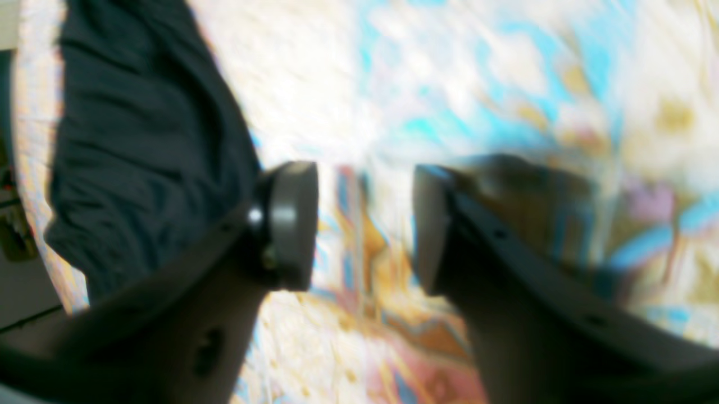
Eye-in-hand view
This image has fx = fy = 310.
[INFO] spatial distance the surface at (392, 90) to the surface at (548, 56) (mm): 53
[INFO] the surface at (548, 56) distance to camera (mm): 90
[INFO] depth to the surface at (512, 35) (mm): 94
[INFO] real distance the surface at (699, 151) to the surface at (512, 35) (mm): 57
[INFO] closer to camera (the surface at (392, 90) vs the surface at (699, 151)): surface at (699, 151)
